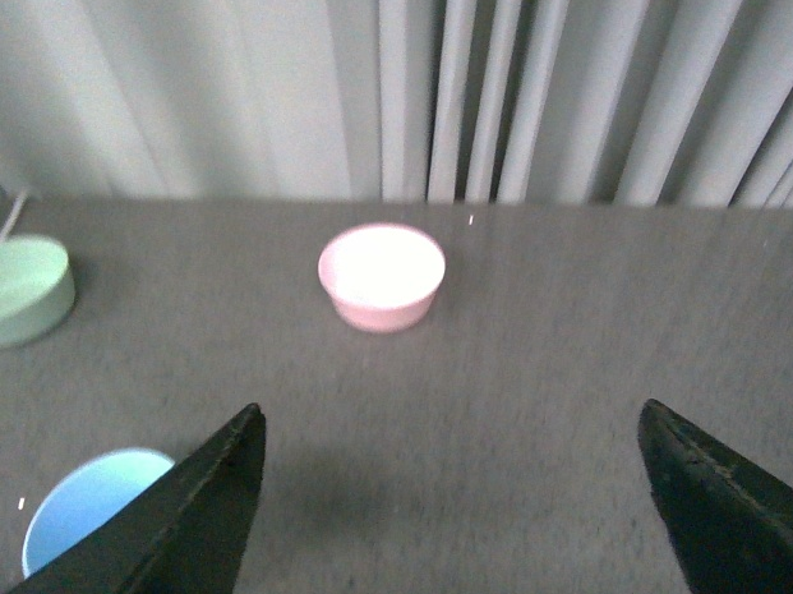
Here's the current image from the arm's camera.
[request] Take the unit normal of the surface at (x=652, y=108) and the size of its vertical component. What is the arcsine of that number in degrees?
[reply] 3 deg
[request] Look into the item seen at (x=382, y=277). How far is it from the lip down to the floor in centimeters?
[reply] 4 centimetres
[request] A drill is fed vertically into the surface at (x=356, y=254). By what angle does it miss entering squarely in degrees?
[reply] 58 deg
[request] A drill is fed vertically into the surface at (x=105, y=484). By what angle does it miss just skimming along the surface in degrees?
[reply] 16 deg
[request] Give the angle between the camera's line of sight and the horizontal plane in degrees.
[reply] 43 deg
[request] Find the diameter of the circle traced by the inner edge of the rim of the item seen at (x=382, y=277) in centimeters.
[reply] 11 centimetres
